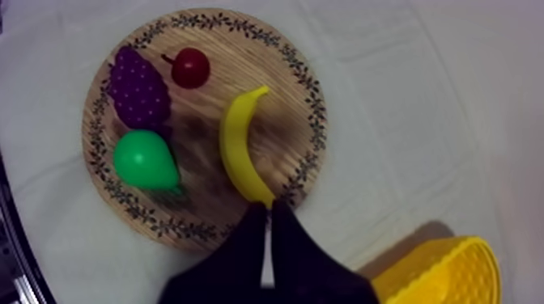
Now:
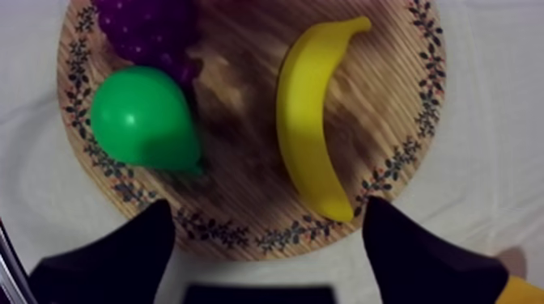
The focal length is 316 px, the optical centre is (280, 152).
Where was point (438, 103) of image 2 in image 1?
[324, 127]
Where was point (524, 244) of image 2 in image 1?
[442, 217]
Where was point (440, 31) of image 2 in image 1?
[317, 82]
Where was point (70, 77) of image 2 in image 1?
[92, 142]
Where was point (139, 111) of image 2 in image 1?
[144, 152]
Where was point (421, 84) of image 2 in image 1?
[309, 118]
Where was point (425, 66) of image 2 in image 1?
[310, 107]
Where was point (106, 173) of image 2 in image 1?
[120, 201]
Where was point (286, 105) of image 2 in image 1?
[224, 142]
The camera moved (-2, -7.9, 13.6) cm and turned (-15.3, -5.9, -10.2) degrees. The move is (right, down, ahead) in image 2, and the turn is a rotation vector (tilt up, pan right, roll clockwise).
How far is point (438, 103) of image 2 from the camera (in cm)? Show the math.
Same point in image 1: (324, 127)
Lens distortion: too large to triangulate
Depth ≈ 22.9 cm
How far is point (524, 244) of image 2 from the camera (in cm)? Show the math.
Same point in image 1: (442, 217)
Lens distortion: too large to triangulate
Depth ≈ 29.3 cm
